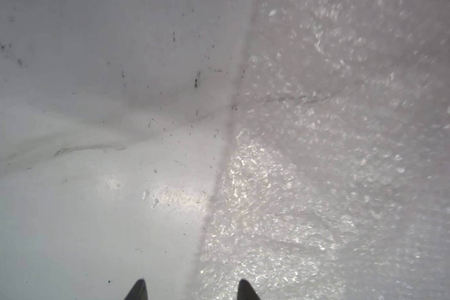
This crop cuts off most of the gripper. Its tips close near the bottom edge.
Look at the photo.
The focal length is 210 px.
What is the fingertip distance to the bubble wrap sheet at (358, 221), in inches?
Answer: About 7 inches.
